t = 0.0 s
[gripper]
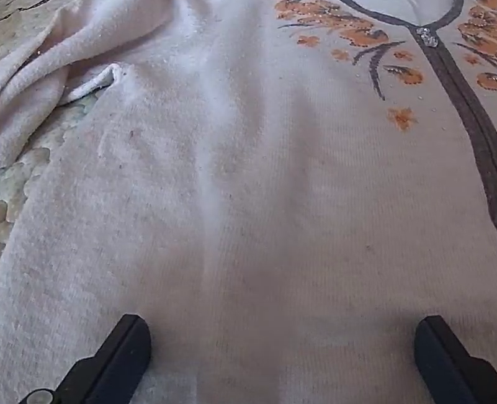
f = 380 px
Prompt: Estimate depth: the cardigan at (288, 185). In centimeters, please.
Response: 15.3 cm

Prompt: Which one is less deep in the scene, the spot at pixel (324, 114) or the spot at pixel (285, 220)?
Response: The spot at pixel (285, 220)

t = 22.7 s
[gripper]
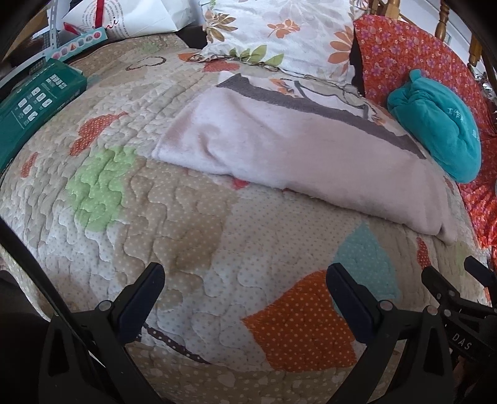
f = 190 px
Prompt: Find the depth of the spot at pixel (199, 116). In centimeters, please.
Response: 18.4 cm

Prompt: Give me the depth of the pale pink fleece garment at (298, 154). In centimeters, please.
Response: 16.8 cm

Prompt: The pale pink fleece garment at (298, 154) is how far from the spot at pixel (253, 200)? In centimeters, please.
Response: 6.0 cm

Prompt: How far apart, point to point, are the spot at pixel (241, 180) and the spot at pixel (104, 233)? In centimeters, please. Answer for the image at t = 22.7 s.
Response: 12.7 cm

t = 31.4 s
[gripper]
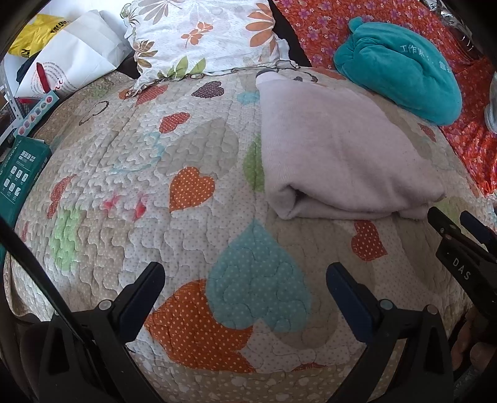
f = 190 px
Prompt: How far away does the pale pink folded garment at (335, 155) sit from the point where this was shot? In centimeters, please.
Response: 16.4 cm

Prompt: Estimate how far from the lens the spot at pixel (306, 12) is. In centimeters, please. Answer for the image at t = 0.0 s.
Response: 28.3 cm

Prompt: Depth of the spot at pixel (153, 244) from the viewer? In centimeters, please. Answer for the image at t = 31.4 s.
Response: 16.5 cm

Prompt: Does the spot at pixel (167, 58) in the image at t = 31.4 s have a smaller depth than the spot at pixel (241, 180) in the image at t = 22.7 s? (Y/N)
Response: N

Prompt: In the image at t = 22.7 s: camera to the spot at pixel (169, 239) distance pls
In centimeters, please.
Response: 12.8 cm

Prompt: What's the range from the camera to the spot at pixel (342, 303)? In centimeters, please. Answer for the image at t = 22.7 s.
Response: 8.0 cm

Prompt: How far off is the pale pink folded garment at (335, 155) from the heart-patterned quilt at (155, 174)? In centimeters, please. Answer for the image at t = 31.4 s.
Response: 21.0 cm

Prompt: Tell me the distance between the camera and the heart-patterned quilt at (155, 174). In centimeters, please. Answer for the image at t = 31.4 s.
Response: 22.2 cm

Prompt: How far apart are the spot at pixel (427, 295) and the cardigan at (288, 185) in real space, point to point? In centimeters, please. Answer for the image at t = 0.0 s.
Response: 6.9 cm

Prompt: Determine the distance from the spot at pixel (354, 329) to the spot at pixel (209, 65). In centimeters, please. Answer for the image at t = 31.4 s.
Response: 52.0 cm

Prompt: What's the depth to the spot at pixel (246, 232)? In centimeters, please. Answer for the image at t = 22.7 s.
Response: 14.1 cm

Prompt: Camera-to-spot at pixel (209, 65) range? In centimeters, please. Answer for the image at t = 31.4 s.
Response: 36.2 cm

